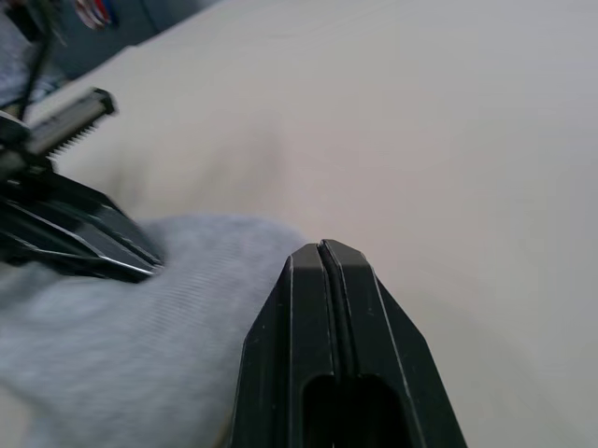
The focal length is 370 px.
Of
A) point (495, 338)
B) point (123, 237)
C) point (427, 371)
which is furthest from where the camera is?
point (123, 237)

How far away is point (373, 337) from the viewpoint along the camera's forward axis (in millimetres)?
60

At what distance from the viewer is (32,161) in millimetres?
144

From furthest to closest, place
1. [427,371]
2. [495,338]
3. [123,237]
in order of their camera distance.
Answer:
[123,237]
[495,338]
[427,371]

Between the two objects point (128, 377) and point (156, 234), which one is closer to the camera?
point (128, 377)

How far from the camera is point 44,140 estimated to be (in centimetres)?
15.0

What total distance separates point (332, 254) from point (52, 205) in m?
0.116

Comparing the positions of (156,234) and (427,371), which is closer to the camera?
(427,371)

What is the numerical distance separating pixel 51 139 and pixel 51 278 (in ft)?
0.188

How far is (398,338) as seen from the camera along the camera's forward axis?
0.062 meters

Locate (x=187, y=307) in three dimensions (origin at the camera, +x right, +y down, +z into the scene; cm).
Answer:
(-3.2, 2.5, 10.6)

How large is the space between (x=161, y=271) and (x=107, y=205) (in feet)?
0.122

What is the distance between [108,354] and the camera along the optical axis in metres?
0.103

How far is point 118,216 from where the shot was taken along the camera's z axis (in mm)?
137

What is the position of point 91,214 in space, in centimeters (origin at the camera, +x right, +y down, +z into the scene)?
(-7.7, -0.2, 13.4)

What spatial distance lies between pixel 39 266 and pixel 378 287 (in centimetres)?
13.3

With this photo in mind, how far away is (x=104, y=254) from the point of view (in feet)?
0.403

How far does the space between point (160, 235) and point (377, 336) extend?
0.362ft

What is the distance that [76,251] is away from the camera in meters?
0.124

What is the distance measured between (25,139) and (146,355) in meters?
0.108

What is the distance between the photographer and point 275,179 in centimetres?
17.6

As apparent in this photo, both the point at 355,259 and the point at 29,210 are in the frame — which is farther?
the point at 29,210

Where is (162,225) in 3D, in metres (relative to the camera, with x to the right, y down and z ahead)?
(-0.057, 0.002, 0.153)
